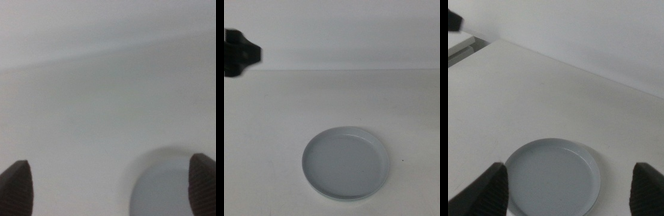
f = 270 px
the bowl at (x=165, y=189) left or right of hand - Right
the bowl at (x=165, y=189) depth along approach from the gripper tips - 256 mm
